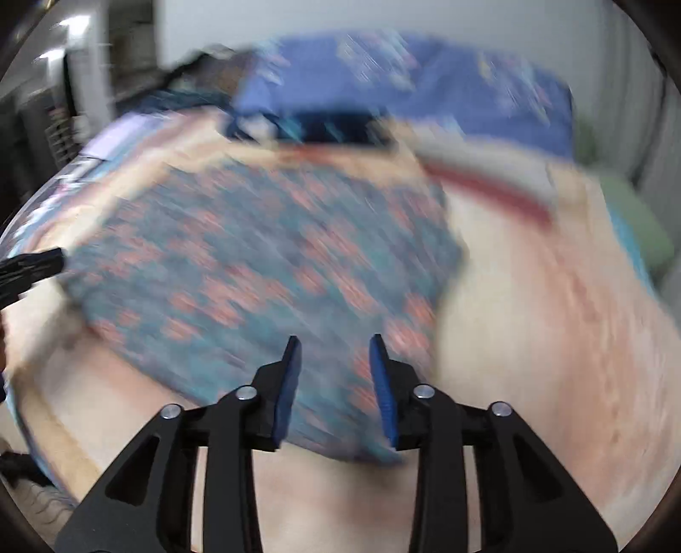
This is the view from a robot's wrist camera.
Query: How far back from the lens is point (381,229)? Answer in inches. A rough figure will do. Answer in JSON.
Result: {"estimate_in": 10}
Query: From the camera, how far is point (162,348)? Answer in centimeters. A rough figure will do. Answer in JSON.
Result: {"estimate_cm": 16}
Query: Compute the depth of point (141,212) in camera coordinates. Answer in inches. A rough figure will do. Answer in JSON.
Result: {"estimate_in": 12}
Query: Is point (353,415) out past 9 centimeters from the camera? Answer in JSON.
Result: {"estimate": true}
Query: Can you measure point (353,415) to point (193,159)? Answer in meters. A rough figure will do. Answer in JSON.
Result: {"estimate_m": 0.54}
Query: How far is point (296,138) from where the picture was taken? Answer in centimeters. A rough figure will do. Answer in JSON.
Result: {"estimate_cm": 44}
